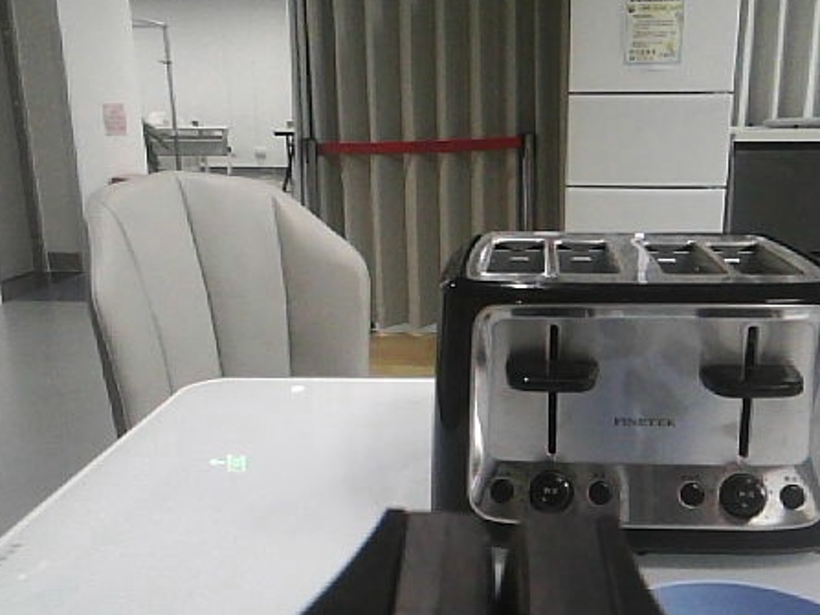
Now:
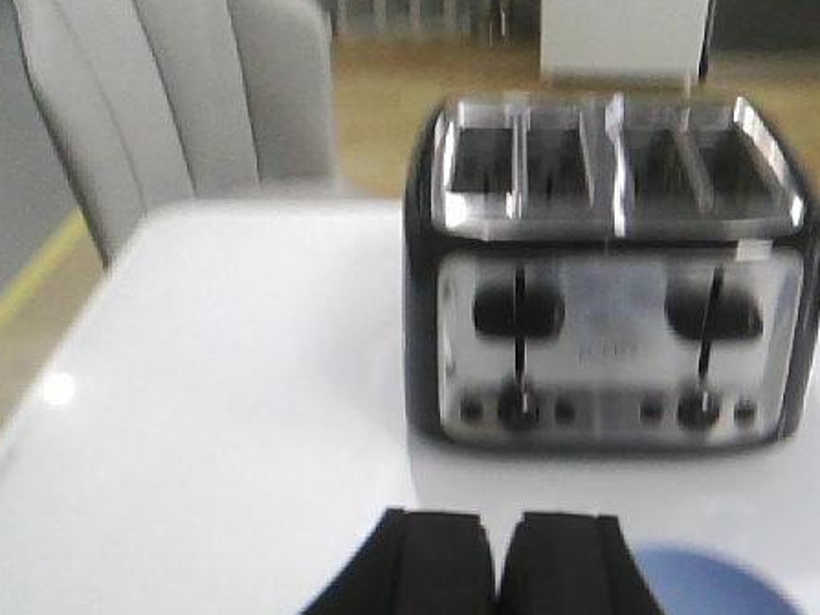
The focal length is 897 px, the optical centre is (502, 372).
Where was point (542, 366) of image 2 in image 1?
[575, 443]
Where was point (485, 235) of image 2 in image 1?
[517, 284]
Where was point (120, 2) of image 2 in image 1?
[183, 247]
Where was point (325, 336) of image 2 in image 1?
[350, 464]
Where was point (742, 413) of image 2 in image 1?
[789, 494]
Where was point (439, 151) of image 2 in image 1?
[474, 256]
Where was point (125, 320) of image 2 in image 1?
[149, 449]
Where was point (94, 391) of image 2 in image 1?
[107, 500]
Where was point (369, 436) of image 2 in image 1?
hidden
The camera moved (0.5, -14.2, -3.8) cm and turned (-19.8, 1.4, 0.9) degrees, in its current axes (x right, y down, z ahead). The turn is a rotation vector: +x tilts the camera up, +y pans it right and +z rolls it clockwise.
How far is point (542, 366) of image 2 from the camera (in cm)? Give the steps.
Match in image 1: (575, 443)
Lens distortion: small
With the camera's turn undone = (575, 443) rotated by (19.8, -1.4, -0.9) degrees = (553, 126)
Parallax in y = 126 - 366 = -240 px
Pixels from centre = 126 - 372 = -246 px
Depth = (focal length · move down - pixels from centre · move ahead) / parallax = (897 · (-14.2) - (-246) · (-3.8)) / (-240) = (-12737.4 - 934.8) / (-240) = -13672.2 / (-240) = 57.0 cm
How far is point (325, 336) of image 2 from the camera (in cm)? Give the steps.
Match in image 1: (350, 464)
Lens distortion: small
With the camera's turn undone = (350, 464) rotated by (19.8, -1.4, -0.9) degrees = (322, 152)
Parallax in y = 152 - 336 = -184 px
Pixels from centre = 152 - 372 = -220 px
Depth = (focal length · move down - pixels from centre · move ahead) / parallax = (897 · (-14.2) - (-220) · (-3.8)) / (-184) = (-12737.4 - 836) / (-184) = -13573.4 / (-184) = 73.8 cm
